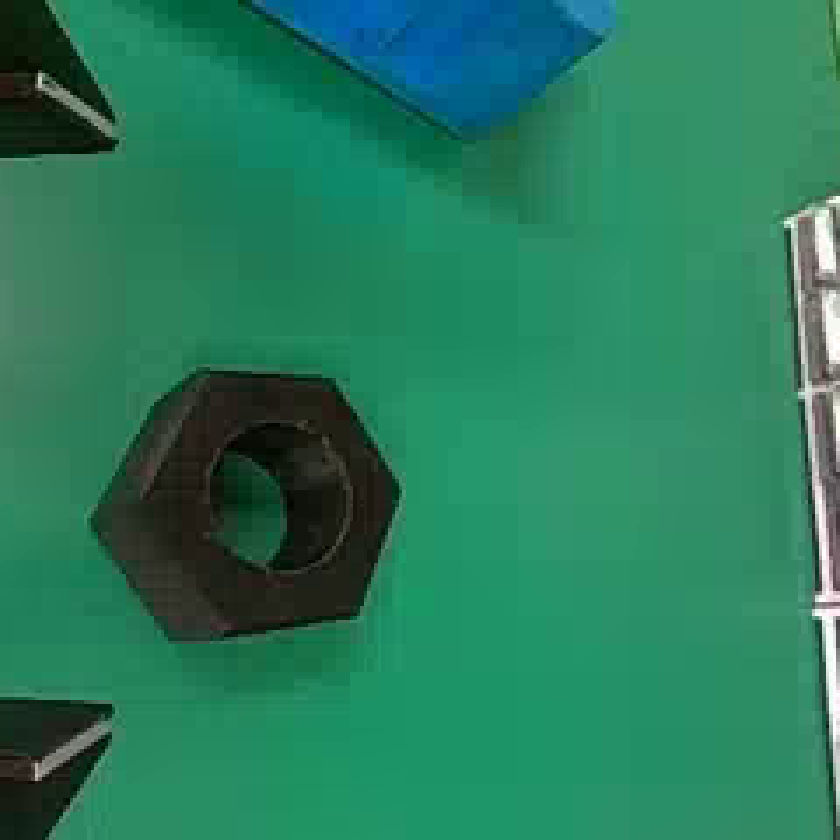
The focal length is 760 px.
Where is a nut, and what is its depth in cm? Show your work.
Position in the image: (281, 421)
Edge pixels: (99, 505), (393, 505)
Size in pixels = 393 − 99 = 294 px
True size ≈ 9.6 cm
Depth = focal length × true size / size in pixels = 760 × 9.6 / 294 = 24.8 cm
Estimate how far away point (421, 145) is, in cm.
39.4
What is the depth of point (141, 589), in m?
0.247
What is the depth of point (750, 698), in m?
0.473
